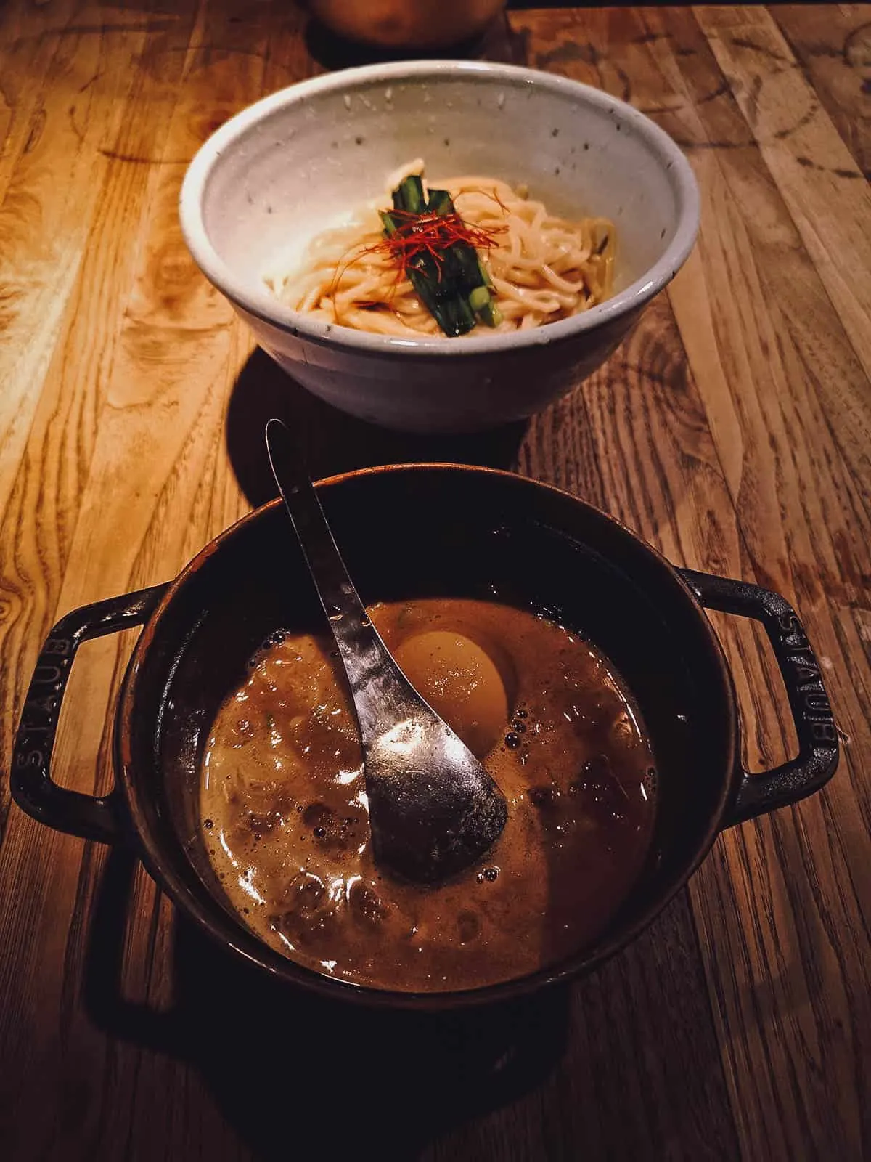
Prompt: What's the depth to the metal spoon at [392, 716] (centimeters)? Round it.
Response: It's about 27 cm away.

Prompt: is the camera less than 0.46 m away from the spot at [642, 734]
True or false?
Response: True.

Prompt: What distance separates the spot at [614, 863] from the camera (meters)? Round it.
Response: Roughly 0.25 m from the viewpoint.

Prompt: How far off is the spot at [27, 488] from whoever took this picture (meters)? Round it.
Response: Looks like 0.36 m.

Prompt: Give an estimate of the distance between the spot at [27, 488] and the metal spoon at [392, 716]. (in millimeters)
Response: 179 mm or so.

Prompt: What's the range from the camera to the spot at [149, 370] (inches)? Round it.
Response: The depth is 15 in.

